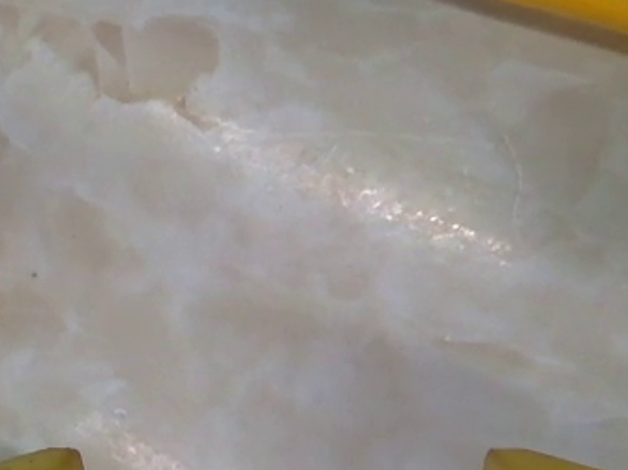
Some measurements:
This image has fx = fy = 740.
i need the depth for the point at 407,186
It's 7.0 in away.
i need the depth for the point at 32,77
It's 8.3 in away.
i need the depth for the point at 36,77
It's 8.2 in away.
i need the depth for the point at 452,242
It's 6.9 in away.
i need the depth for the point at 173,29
It's 7.7 in away.
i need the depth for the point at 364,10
It's 7.1 in away.
